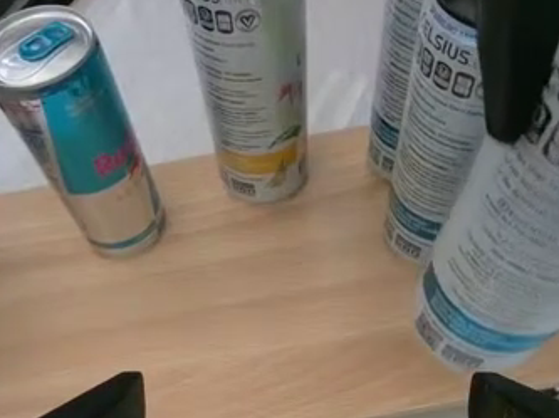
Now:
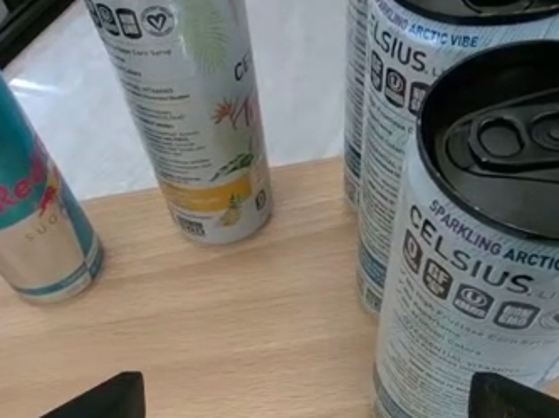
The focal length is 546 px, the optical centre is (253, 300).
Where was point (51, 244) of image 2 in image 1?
[131, 204]
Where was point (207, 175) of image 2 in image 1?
[266, 143]
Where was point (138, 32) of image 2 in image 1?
[230, 29]
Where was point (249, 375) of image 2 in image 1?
[301, 308]
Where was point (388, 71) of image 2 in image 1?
[438, 63]
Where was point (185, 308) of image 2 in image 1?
[241, 256]
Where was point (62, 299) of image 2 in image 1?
[134, 252]
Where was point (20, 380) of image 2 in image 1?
[106, 320]
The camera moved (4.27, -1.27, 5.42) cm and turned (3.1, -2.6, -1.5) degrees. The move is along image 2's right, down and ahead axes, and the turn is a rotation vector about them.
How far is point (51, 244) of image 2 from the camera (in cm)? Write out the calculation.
Same point in image 1: (131, 204)
Lens distortion: small
Without the rotation = (131, 204) rotated by (-3.1, 2.6, 1.5) degrees = (160, 232)
Disparity in x = 160 - 51 = 109 px
Pixels from centre = 160 - 253 = -93 px
Depth = (focal length * move right - pixels from centre * move ahead) / disparity = (546 * 4.27 - (-93) * 5.42) / 109 = (2331.42 - (-504.06)) / 109 = 2835.48 / 109 = 26.0 cm
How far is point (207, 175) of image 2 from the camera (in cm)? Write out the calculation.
Same point in image 1: (266, 143)
Lens distortion: small
Without the rotation = (266, 143) rotated by (-3.1, 2.6, 1.5) degrees = (294, 175)
Disparity in x = 294 - 207 = 87 px
Pixels from centre = 294 - 253 = 41 px
Depth = (focal length * move right - pixels from centre * move ahead) / disparity = (546 * 4.27 - 41 * 5.42) / 87 = (2331.42 - 222.22) / 87 = 2109.2 / 87 = 24.2 cm
